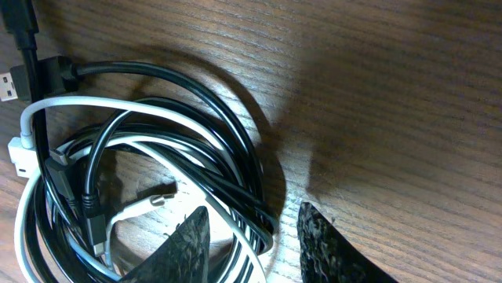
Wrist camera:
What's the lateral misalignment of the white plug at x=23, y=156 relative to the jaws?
9.7 cm left
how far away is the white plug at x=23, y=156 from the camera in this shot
around 10.9 cm
